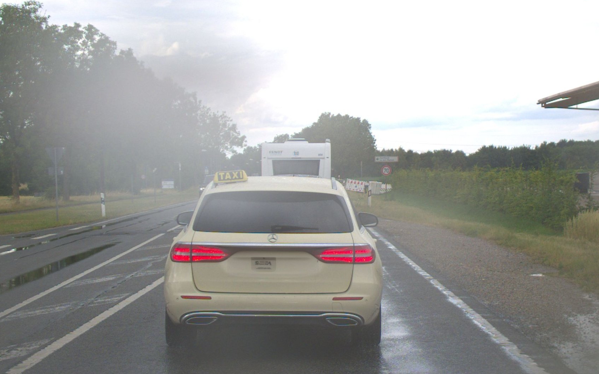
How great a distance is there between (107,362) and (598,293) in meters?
8.51

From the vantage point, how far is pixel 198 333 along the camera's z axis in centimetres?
940

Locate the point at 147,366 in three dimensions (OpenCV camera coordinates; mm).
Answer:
(-1174, 1379, 9387)

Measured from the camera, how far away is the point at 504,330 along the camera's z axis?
11.7 m

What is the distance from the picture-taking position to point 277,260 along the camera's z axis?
9.39 metres

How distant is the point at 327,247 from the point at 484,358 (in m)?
1.67

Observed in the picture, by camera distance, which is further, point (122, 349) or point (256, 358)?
point (122, 349)

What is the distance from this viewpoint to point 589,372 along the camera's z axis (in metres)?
9.45

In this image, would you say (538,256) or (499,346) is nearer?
(499,346)

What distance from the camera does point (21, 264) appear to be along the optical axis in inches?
845

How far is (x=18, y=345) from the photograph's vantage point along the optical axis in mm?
10880

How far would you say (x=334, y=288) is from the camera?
9.35 m

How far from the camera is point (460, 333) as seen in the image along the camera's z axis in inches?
451

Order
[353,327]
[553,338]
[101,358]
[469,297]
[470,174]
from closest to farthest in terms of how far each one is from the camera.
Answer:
[353,327], [101,358], [553,338], [469,297], [470,174]

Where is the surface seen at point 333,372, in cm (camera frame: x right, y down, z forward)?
(26, 141, 926)

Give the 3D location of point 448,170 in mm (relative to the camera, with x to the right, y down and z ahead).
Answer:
(8466, -945, 69162)

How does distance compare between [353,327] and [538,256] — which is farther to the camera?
[538,256]

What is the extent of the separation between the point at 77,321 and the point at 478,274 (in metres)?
8.29

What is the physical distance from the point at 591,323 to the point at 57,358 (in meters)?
5.61

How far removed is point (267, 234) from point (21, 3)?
225 ft

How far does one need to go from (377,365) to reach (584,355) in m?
1.98

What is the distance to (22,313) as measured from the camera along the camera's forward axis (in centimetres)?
1344

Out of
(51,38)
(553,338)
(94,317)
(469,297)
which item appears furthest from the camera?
(51,38)
